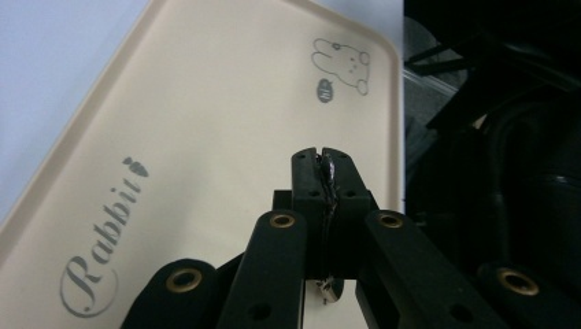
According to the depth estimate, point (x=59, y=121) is 21.0 cm from the camera.
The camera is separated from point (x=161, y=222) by 20.4 cm.
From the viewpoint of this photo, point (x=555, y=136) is 30.2 cm away.
